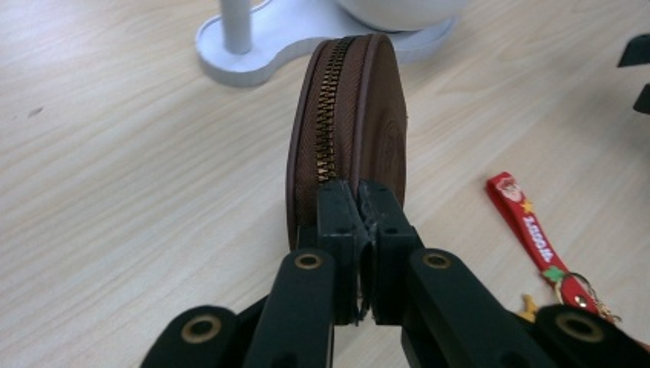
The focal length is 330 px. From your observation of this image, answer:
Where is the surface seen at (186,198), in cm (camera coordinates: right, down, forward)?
(-8.3, 0.9, 20.0)

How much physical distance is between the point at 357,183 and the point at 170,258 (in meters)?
0.126

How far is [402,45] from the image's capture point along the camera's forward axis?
268 millimetres

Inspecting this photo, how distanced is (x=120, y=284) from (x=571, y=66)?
0.414 meters

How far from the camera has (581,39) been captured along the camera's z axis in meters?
0.345

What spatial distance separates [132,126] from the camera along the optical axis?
8.37 inches

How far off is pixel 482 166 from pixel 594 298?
0.363 ft

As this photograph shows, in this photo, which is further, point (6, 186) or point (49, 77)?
point (49, 77)

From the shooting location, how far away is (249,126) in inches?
8.97

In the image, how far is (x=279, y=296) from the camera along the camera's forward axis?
0.201 ft

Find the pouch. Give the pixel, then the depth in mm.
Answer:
(348, 128), 119 mm

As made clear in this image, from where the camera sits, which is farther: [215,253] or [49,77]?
[49,77]

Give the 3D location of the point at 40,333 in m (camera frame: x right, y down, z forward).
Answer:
(-0.138, 0.072, 0.161)

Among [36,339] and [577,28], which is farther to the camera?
[577,28]

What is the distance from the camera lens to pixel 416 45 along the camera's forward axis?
0.272m

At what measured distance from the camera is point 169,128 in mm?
217

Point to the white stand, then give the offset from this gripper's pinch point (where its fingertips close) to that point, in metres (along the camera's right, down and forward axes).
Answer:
[253,59], offset (-0.060, -0.096, 0.122)

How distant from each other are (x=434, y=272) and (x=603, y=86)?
0.368 meters

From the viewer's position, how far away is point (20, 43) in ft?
0.734
